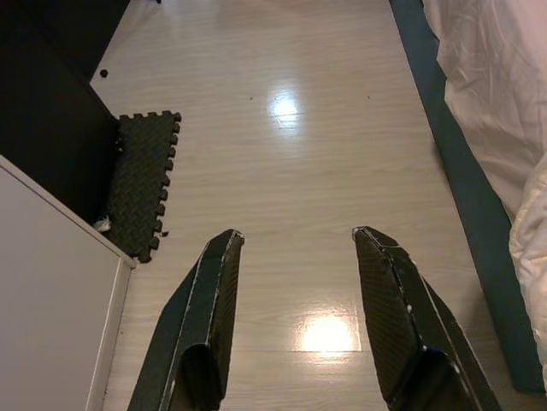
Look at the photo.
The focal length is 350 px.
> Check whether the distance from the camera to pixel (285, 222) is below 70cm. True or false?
False
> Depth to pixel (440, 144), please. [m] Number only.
1.027
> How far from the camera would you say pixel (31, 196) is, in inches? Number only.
26.4
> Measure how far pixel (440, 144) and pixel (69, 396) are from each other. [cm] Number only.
110.7
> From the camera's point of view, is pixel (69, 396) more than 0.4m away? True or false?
True
